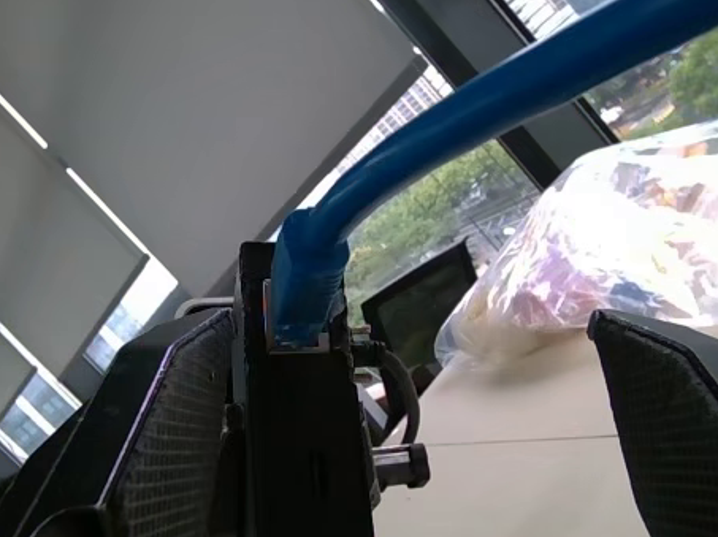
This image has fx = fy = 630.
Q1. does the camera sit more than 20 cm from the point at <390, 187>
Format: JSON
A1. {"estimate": false}

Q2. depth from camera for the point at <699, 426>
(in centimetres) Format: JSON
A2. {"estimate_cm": 7.0}

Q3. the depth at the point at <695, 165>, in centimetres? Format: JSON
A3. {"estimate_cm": 48.7}

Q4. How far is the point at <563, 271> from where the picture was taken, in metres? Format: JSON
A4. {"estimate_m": 0.521}

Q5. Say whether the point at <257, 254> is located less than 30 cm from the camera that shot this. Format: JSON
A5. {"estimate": true}

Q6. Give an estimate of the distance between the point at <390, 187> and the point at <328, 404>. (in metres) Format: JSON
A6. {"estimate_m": 0.058}

